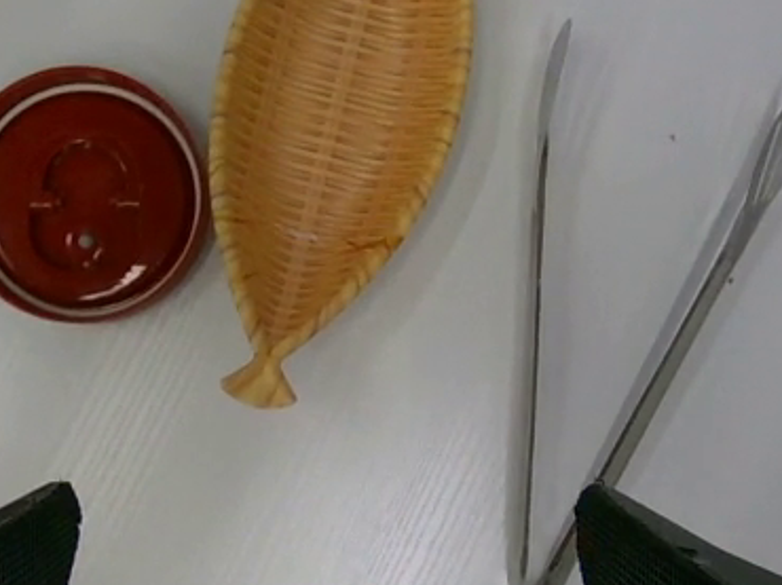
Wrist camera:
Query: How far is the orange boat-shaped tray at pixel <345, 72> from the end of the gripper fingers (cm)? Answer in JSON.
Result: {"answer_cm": 28.9}
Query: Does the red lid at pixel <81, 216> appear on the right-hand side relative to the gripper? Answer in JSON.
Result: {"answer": false}
